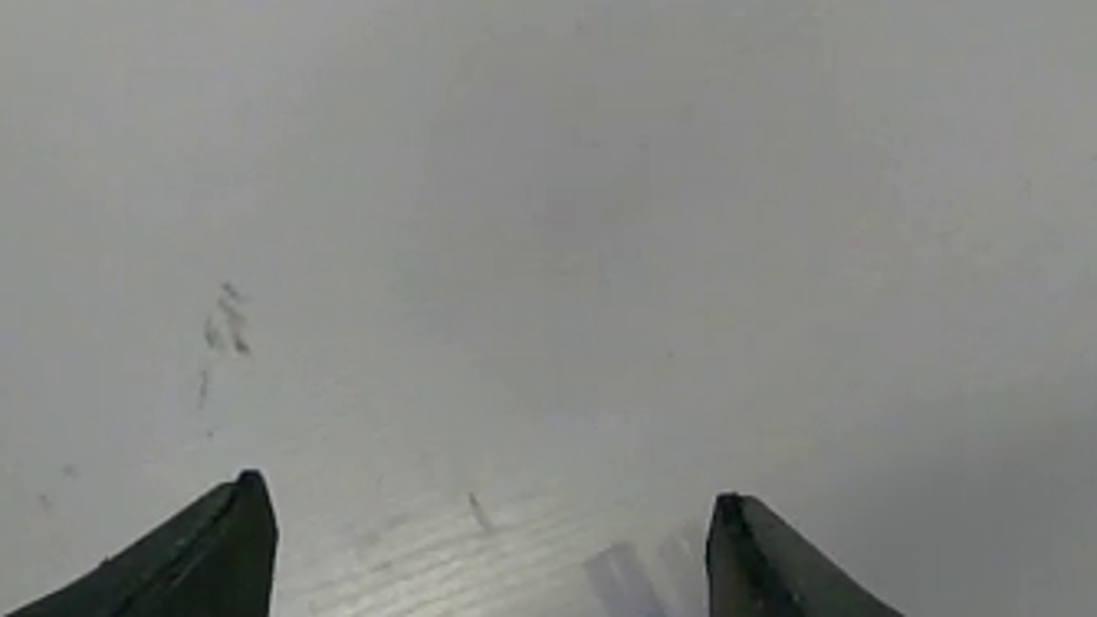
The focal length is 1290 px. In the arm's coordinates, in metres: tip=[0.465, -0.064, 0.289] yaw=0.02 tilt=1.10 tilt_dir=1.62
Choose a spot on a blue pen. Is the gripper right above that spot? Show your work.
Blue pen: at (622, 585)
Spot straight below the gripper: (567, 606)
Error right in the picture ≈ 0.017 m
Error up in the picture ≈ 0.007 m
Picture right, in the arm's axes = (cos(yaw), sin(yaw)) = (cos(0.02), sin(0.02)) = (1.000, 0.020)
Picture up, in the arm's axes = (-sin(yaw), cos(yaw)) = (-0.020, 1.000)
Move = error right × picture right + error up × picture up = 0.017 × (1.000, 0.020) + 0.007 × (-0.020, 1.000) = (0.017, 0.007) m
Goal = tip + move = (0.465, -0.064) + (0.017, 0.007) = (0.482, -0.057) m
Length of the move = √(0.017² + 0.007²) = 0.018 m
Lined up (within 0.02 m)? 0.018 < 0.02, so yes
